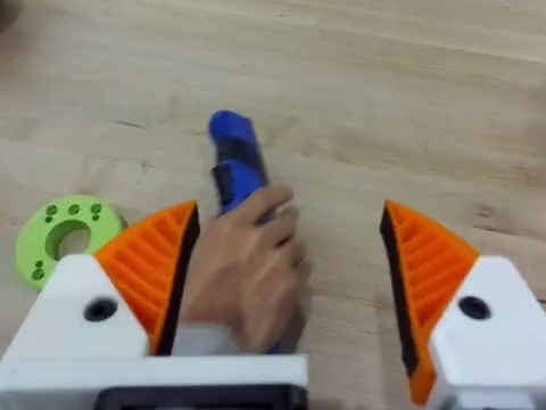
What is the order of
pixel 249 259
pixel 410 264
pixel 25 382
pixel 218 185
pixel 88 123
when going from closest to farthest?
pixel 25 382
pixel 410 264
pixel 249 259
pixel 218 185
pixel 88 123

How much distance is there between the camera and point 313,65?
39.8 cm

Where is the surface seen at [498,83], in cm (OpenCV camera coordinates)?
(22.0, -11.8, 40.1)

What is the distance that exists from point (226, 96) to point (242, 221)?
14.8 cm

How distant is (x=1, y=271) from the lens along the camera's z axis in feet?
1.323

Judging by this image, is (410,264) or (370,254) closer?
(410,264)

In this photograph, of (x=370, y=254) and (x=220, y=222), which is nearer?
(x=220, y=222)

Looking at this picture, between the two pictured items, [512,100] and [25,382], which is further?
[512,100]

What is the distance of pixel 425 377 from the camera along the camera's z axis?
0.113 meters

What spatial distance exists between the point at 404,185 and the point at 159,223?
316 mm

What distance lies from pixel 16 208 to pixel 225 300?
0.788 ft

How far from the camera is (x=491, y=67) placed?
0.401m

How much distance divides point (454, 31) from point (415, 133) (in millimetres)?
108

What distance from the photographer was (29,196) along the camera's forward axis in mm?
399

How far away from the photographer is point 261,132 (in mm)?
398

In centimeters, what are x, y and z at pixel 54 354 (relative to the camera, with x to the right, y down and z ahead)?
(-5.0, 3.4, 9.5)

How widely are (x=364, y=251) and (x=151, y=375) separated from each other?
33.4 centimetres

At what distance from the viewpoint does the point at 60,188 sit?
39.9cm

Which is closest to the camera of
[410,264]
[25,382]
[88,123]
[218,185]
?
[25,382]

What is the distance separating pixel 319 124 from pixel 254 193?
0.118m

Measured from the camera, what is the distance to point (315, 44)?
39.8 cm

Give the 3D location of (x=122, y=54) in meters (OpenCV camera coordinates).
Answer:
(-0.143, -0.144, 0.395)

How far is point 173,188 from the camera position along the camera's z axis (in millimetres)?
401
